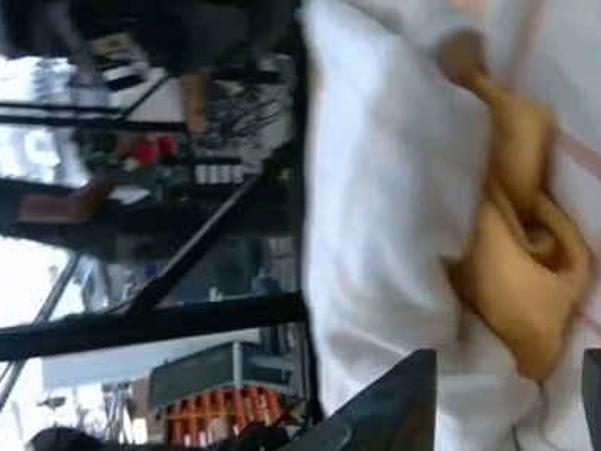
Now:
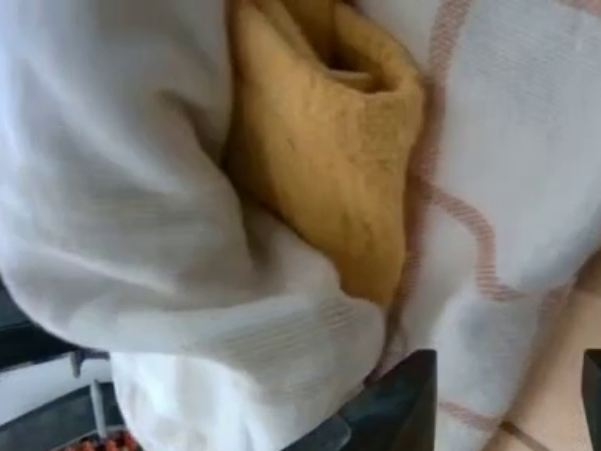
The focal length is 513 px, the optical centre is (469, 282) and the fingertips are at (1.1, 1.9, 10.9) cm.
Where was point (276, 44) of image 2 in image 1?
[503, 230]
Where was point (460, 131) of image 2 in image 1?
out of view
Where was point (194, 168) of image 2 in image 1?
[441, 292]
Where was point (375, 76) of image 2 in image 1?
[557, 241]
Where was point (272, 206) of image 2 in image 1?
[477, 307]
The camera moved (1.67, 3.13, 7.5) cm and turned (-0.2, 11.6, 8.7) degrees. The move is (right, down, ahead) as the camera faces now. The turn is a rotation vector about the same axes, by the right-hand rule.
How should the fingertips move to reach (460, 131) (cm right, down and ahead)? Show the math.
Same point in image 1: out of view, so can't triangulate
Depth by eye ~ 12.7 cm
Right of the camera = (x - centre x) * depth / focal length = (460 - 469) * 12.7 / 513 = -0.2 cm
Down from the camera = (y - centre y) * depth / focal length = (131 - 282) * 12.7 / 513 = -3.7 cm
Offset = (right, down, depth) - fingertips = (-0.2, -3.7, 12.7) - (1.1, 1.9, 10.9) = (-1.3, -5.6, 1.8) cm
Between the fingers? no
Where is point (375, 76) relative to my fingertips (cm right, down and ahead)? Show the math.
Same point in image 1: (557, 241)
Lens distortion: small
Without the rotation = (557, 241) rotated by (0.2, -11.6, -8.7) degrees = (445, 235)
Disparity in y = 235 - 76 = 159 px
Pixels from centre = 235 - 282 = -47 px
Depth = (focal length * move down - pixels from centre * move ahead) / disparity = (513 * 3.13 - (-47) * 7.5) / 159 = (1605.69 - (-352.5)) / 159 = 1958.19 / 159 = 12.3 cm
Right of the camera = (x - centre x) * depth / focal length = (375 - 469) * 12.3 / 513 = -2.3 cm
Down from the camera = (y - centre y) * depth / focal length = (76 - 282) * 12.3 / 513 = -4.9 cm
Offset = (right, down, depth) - fingertips = (-2.3, -4.9, 12.3) - (1.1, 1.9, 10.9) = (-3.4, -6.8, 1.4) cm
Between the fingers? no
